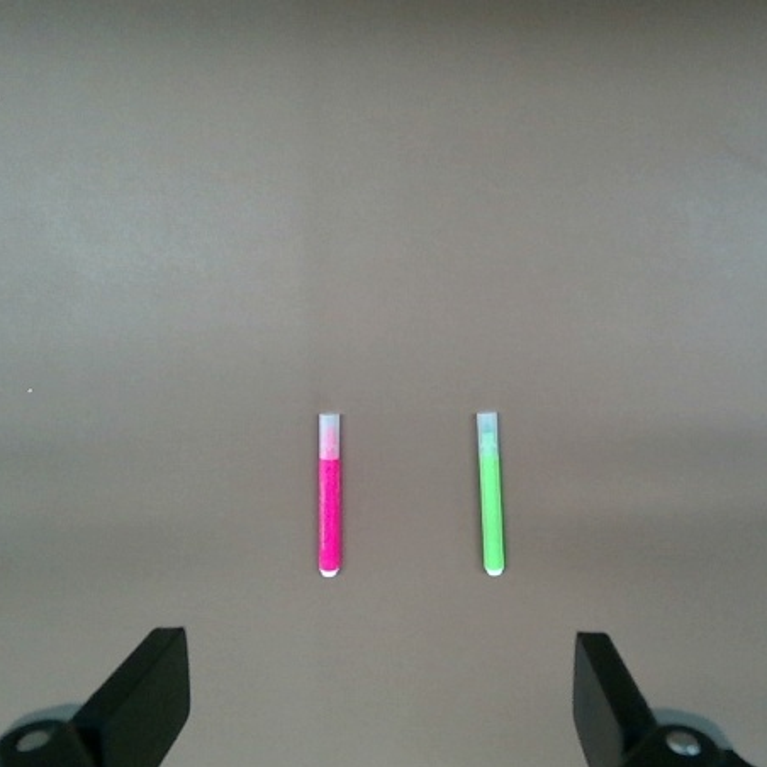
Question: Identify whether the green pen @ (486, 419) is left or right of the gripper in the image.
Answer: right

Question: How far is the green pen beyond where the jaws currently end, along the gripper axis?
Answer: 35.7 cm

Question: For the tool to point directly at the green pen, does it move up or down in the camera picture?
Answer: up

